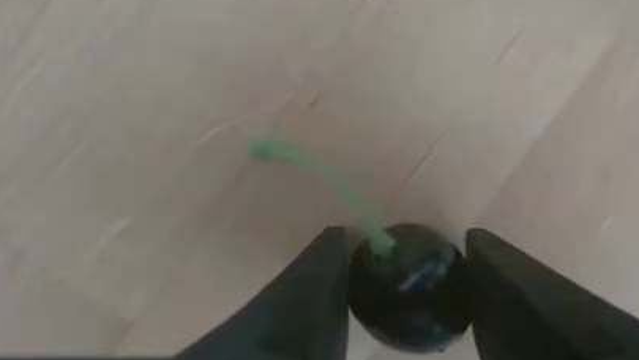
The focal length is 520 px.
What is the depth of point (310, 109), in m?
0.102
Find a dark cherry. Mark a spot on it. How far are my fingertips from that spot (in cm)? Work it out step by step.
Where the fingertips would meet: pixel (398, 259), depth ≈ 10.9 cm
Dark cherry: pixel (409, 288), depth ≈ 9.8 cm
Forward = object depth - fingertip depth = 9.8 - 10.9 = -1.1 cm
Right of the fingertips ≈ 0.1 cm
Down from the fingertips ≈ 0.4 cm
Straight-line distance = √(forward² + right² + down²) = √((-1.1)² + 0.1² + 0.4²) = 1.2 cm
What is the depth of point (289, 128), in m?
0.103
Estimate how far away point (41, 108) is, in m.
0.096
